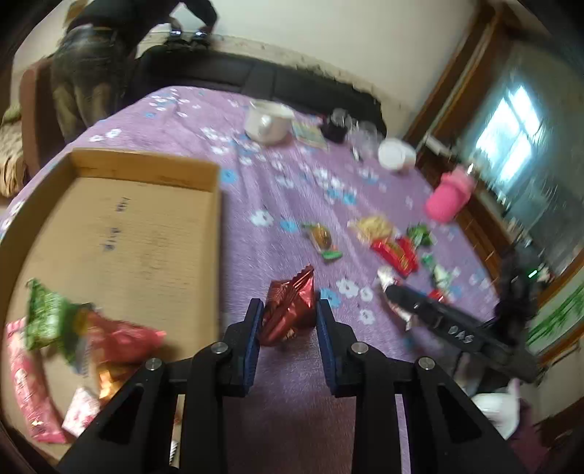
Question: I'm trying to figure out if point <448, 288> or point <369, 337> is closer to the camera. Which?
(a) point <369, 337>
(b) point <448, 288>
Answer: a

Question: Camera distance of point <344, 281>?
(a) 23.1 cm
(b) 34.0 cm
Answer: a

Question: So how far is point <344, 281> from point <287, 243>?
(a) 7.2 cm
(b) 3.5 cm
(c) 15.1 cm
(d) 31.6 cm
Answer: a

